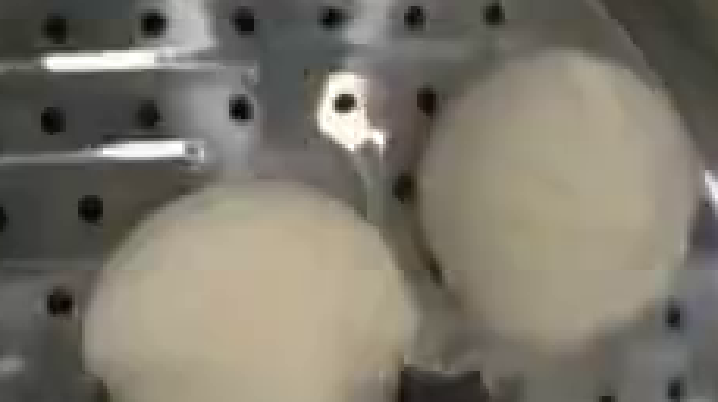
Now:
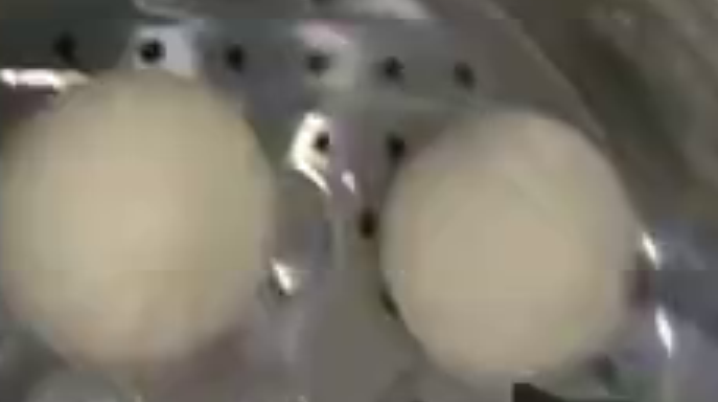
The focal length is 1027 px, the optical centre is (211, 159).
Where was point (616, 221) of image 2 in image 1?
[673, 158]
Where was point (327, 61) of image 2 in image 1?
[344, 14]
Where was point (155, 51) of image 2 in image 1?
[156, 24]
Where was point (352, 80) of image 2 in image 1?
[373, 32]
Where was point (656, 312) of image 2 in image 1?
out of view
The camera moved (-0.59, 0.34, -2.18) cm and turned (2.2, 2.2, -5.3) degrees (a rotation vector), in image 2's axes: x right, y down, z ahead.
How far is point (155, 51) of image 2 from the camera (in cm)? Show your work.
Match in image 1: (156, 24)
Lens distortion: small
Without the rotation = (156, 24) rotated by (-2.2, -2.2, 5.3) degrees = (128, 57)
Shift in x = 128 − 155 = -27 px
Pixels from centre = 128 − 211 = -83 px
Depth = (focal length × move right − pixels from centre × move ahead) ÷ shift = (1027 × (-0.59) − (-83) × (-2.18)) ÷ (-27) = (-605.93 − 180.94) ÷ (-27) = -786.87 ÷ (-27) = 29.1 cm
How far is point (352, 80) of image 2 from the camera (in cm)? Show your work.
Match in image 1: (373, 32)
Lens distortion: small
Without the rotation = (373, 32) rotated by (-2.2, -2.2, 5.3) degrees = (341, 86)
Shift in x = 341 − 352 = -11 px
Pixels from centre = 341 − 211 = 130 px
Depth = (focal length × move right − pixels from centre × move ahead) ÷ shift = (1027 × (-0.59) − 130 × (-2.18)) ÷ (-11) = (-605.93 − (-283.4)) ÷ (-11) = -322.53 ÷ (-11) = 29.3 cm
